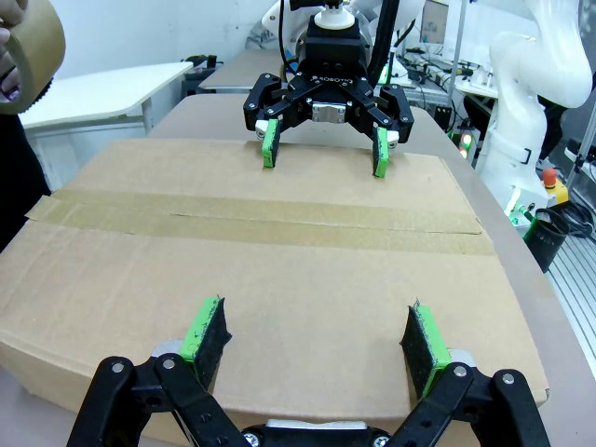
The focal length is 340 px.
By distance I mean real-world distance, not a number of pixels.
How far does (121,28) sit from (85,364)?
7.626 feet

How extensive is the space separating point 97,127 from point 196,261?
1.105 meters

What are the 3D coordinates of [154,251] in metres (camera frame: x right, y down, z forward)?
(-0.086, 0.014, 0.187)

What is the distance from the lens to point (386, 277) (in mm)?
180

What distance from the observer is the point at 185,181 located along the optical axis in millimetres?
251

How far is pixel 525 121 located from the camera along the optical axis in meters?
0.519

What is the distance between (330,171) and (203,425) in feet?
0.740

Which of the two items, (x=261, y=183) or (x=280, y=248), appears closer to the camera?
(x=280, y=248)

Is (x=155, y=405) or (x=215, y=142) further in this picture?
(x=215, y=142)

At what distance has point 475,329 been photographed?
0.152 metres

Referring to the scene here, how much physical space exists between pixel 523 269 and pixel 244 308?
34.1 cm

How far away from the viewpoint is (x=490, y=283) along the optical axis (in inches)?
6.90

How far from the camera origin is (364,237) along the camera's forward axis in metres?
0.207

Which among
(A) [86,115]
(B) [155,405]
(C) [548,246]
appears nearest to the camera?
(B) [155,405]

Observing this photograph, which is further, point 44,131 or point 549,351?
point 44,131

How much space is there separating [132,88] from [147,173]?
0.837 m

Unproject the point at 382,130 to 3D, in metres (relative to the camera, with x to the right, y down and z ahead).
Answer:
(0.070, -0.081, 0.267)

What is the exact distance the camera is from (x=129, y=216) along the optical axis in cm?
21.4

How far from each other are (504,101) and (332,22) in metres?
0.462

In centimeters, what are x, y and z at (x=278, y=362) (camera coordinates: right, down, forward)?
(-0.9, 5.8, 13.9)

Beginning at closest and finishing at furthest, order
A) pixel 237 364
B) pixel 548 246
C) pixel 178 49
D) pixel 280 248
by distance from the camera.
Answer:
1. pixel 237 364
2. pixel 280 248
3. pixel 548 246
4. pixel 178 49

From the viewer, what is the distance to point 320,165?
0.906 feet

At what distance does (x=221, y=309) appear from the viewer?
13.7 cm
